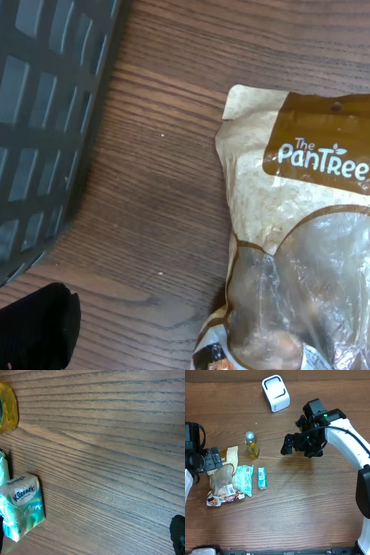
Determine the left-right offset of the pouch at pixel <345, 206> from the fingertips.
right by 6.6 cm
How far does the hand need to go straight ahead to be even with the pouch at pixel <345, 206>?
10.2 cm
